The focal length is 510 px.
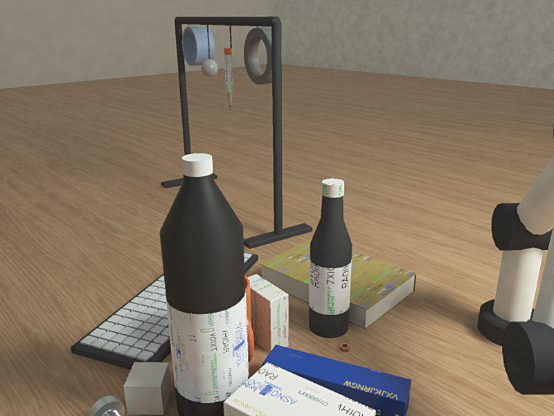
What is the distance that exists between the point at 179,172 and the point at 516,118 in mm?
1568

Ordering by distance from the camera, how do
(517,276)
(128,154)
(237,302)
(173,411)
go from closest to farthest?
1. (237,302)
2. (173,411)
3. (517,276)
4. (128,154)

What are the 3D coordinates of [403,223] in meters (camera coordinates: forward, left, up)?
(1.145, -0.286, -0.035)

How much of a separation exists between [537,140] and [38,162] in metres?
1.756

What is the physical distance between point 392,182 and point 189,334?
3.299 ft

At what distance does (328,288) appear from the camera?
71.4 centimetres

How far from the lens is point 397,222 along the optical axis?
1.153 meters

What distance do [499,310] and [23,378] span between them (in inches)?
26.01

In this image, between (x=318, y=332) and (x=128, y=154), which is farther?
(x=128, y=154)

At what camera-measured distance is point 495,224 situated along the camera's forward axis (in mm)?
709

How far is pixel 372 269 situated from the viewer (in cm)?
86.7

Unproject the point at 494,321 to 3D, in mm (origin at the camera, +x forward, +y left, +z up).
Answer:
(720, -310, -161)

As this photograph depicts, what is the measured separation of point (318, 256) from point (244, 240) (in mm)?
356

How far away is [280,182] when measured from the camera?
1.026 meters

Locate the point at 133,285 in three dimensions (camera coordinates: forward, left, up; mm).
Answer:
(894, 253, -136)

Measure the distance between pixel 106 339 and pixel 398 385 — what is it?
404mm

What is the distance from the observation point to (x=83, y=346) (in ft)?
2.321

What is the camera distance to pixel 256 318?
719mm

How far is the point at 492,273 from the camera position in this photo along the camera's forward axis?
923 mm

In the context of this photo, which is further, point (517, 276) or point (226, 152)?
point (226, 152)

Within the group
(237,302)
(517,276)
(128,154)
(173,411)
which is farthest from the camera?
(128,154)

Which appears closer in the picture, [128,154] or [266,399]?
[266,399]

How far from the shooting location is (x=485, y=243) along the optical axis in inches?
41.02
